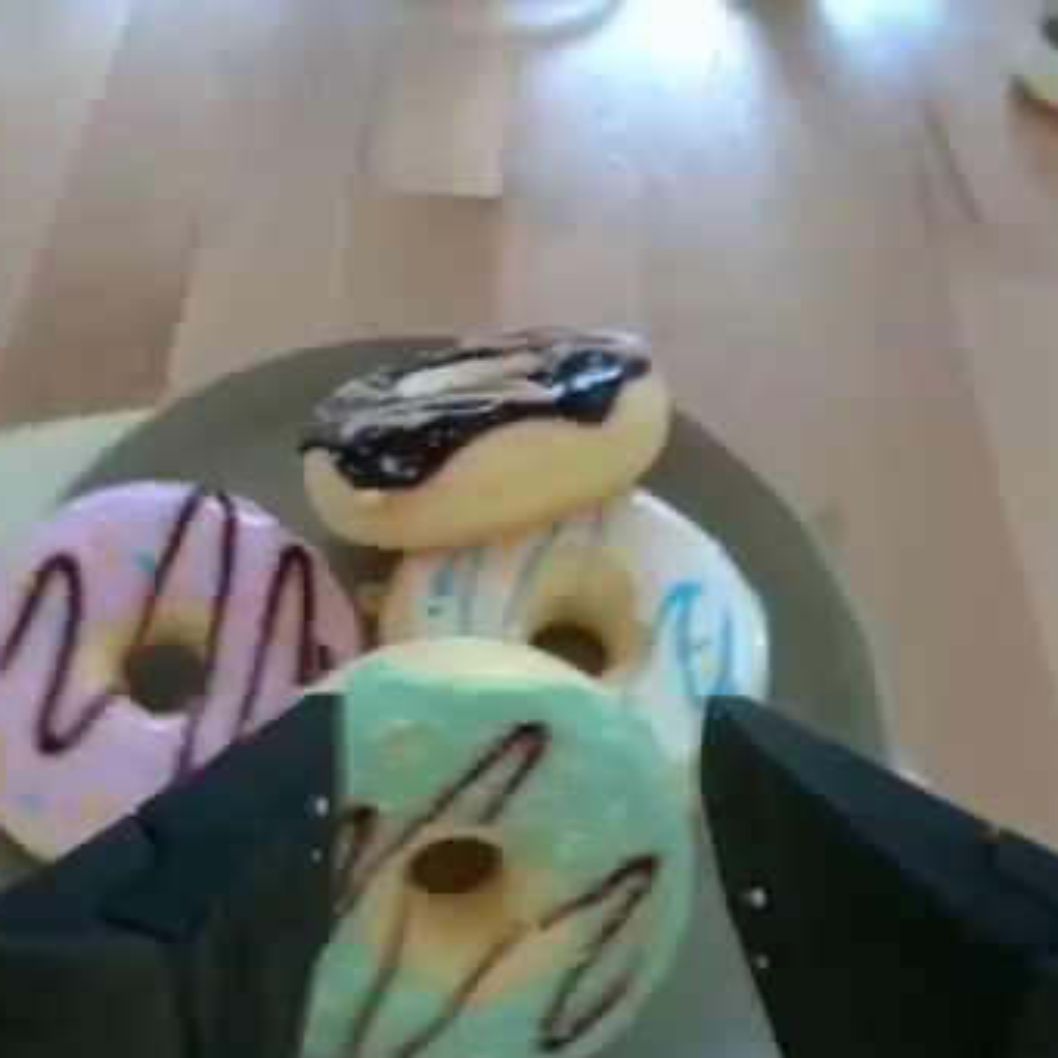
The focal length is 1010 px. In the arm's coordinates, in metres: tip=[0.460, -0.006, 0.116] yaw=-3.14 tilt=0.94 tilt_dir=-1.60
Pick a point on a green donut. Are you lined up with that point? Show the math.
Green donut: at (516, 836)
Going straight down, the gripper lands at: (455, 918)
Offset right in the picture ≈ 0.009 m
Offset up in the picture ≈ 0.009 m
Picture right, in the arm's axes = (cos(yaw), sin(yaw)) = (cos(-3.14), sin(-3.14)) = (-1.000, -0.002)
Picture up, in the arm's axes = (-sin(yaw), cos(yaw)) = (0.002, -1.000)
Move = offset right × picture right + offset up × picture up = 0.009 × (-1.000, -0.002) + 0.009 × (0.002, -1.000) = (-0.009, -0.009) m
Target = tip + move = (0.460, -0.006) + (-0.009, -0.009) = (0.451, -0.015) m
Length of the move = √((-0.009)² + (-0.009)²) = 0.013 m
Lined up (within 0.02 m)? 0.013 < 0.02, so yes
